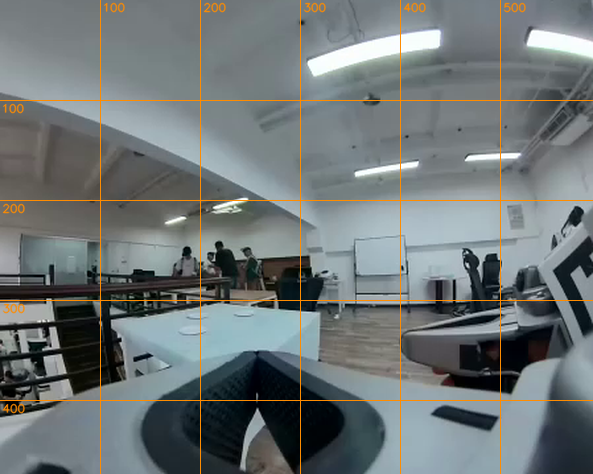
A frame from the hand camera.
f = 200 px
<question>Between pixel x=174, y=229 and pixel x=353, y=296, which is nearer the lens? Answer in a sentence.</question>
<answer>Between pixel x=174, y=229 and pixel x=353, y=296, the nearer to the camera turns out to be pixel x=353, y=296.</answer>
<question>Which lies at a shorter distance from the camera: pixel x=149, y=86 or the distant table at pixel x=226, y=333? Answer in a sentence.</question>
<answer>Of the distant table at pixel x=226, y=333 and pixel x=149, y=86, the one nearer the lens is the distant table at pixel x=226, y=333.</answer>
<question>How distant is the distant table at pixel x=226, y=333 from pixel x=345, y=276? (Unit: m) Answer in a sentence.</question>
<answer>The distance separating pixel x=345, y=276 and the distant table at pixel x=226, y=333 is roughly 4.45 meters.</answer>
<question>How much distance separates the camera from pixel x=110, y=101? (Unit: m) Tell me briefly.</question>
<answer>The depth of pixel x=110, y=101 is 0.91 meters.</answer>
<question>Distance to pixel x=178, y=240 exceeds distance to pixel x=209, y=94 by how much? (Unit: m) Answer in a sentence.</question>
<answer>The camera's distance to pixel x=178, y=240 is greater than its distance to pixel x=209, y=94 by 4.19 meters.</answer>
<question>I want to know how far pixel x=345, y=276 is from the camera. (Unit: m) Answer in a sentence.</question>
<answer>From the viewpoint of this photo, pixel x=345, y=276 is 5.02 meters away.</answer>
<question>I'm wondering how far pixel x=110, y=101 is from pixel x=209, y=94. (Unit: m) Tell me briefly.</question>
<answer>Pixel x=209, y=94 and pixel x=110, y=101 sit about 1.30 meters from each other.</answer>
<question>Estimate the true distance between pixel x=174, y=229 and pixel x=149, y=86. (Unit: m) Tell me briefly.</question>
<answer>Pixel x=174, y=229 and pixel x=149, y=86 sit about 5.83 meters from each other.</answer>
